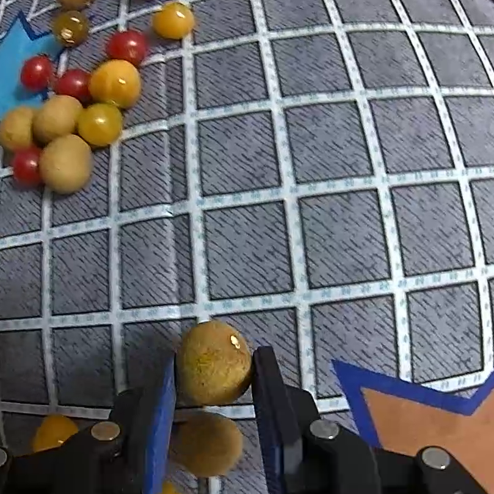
From the camera's viewpoint, the farther of the longan near column 212, row 361 and the cloth near column 343, row 153 is the cloth.
The real width of the longan near column 212, row 361 is roughly 2.3 cm.
